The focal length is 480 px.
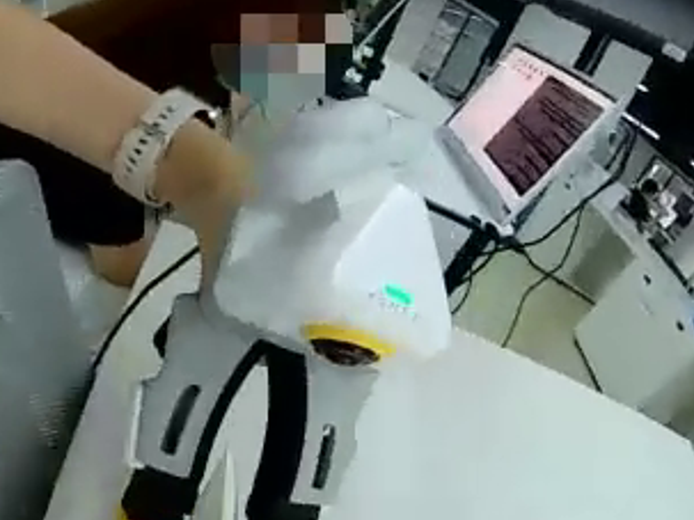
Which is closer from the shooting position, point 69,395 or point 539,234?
point 69,395

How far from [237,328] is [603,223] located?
3703 mm

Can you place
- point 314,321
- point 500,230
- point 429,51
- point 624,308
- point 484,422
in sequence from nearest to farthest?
1. point 314,321
2. point 484,422
3. point 500,230
4. point 624,308
5. point 429,51

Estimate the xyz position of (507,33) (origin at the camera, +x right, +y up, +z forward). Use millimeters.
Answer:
(1861, 2491, 4708)

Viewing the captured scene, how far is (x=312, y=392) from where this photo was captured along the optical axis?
185 millimetres

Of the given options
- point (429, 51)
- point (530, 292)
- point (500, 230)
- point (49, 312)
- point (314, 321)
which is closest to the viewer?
point (314, 321)

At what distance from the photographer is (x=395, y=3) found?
1.24 metres

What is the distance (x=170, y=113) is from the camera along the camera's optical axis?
9.21 inches

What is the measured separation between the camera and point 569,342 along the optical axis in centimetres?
281.9

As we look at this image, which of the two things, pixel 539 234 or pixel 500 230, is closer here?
pixel 500 230

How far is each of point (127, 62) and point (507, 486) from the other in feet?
2.13

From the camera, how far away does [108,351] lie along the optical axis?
0.33 meters

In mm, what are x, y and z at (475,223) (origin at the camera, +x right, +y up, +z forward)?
(164, 50, 604)

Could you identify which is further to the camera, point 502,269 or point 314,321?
point 502,269

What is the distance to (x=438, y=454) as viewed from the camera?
42.6 cm

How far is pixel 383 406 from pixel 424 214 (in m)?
0.32

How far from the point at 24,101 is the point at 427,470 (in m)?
0.42

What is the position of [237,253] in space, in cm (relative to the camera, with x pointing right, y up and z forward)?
(-3.4, 0.2, 14.7)

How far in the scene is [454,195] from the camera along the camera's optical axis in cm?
62.9

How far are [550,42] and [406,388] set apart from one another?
4392 mm

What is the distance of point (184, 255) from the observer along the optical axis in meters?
0.48

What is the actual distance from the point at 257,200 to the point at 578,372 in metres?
2.88

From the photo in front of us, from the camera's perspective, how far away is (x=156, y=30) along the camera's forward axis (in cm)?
53.0
